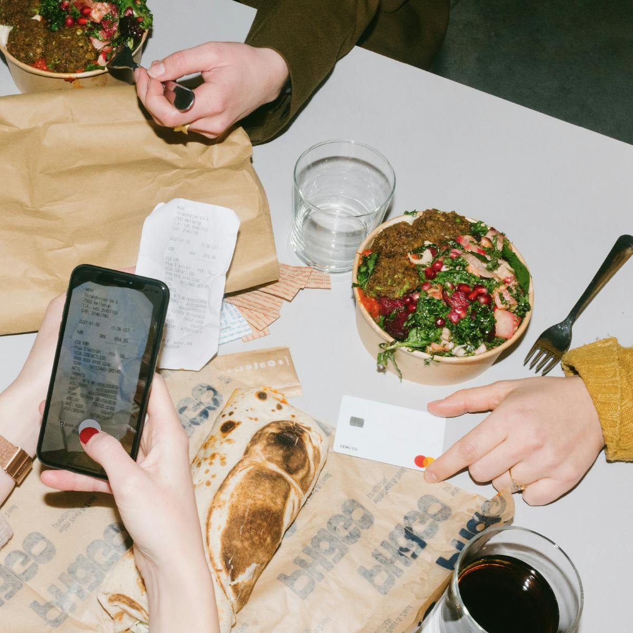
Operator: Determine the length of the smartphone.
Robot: 0.141 m
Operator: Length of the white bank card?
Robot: 0.085 m
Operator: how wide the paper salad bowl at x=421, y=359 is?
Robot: 0.137 m
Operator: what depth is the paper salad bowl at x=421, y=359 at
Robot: 0.734 m
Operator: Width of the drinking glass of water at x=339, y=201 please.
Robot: 0.081 m
